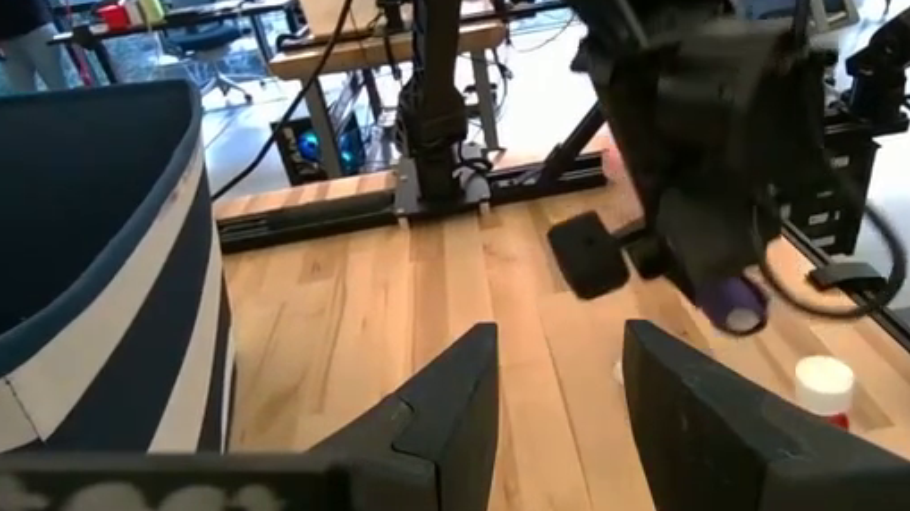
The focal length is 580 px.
Q: Camera view: the bin seen at <86, 358> left or right of the gripper?
A: left
Q: fingertips to the bin seen at <86, 358>, forward component along the tool axis only?
A: 3.3 inches
